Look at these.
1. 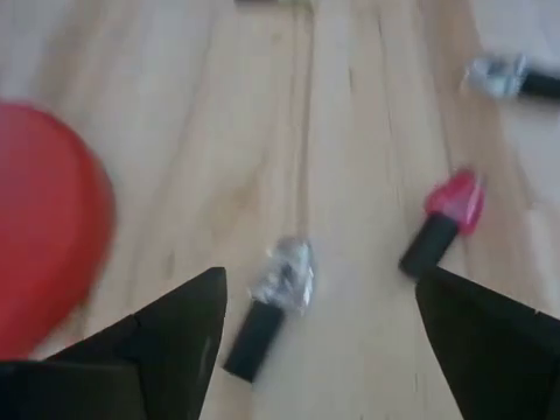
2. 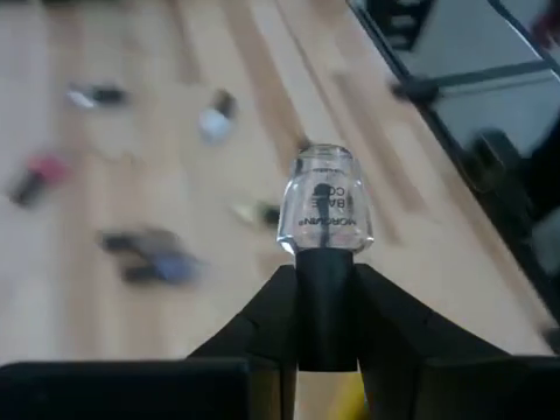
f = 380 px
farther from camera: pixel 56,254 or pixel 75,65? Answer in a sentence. Comparing pixel 56,254 with pixel 75,65, the object at greater depth is pixel 75,65.
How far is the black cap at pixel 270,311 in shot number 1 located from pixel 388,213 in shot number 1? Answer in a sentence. The distance from the black cap at pixel 270,311 in shot number 1 to pixel 388,213 in shot number 1 is 8.1cm.
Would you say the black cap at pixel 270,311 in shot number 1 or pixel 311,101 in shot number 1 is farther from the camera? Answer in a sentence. Between the black cap at pixel 270,311 in shot number 1 and pixel 311,101 in shot number 1, the more distant from the lens is pixel 311,101 in shot number 1.
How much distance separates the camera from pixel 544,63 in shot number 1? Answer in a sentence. The picture puts pixel 544,63 in shot number 1 at a depth of 23.9cm.
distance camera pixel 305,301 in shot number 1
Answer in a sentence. The estimated depth of pixel 305,301 in shot number 1 from the camera is 17.4cm.
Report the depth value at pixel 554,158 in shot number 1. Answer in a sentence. The distance from the camera to pixel 554,158 in shot number 1 is 20.5cm.
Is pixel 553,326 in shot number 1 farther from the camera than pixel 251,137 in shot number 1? no
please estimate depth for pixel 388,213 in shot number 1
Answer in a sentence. The z-distance from the camera to pixel 388,213 in shot number 1 is 19.4cm.
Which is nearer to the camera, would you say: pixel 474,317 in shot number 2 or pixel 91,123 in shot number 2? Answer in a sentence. Of pixel 474,317 in shot number 2 and pixel 91,123 in shot number 2, the camera is closer to pixel 474,317 in shot number 2.
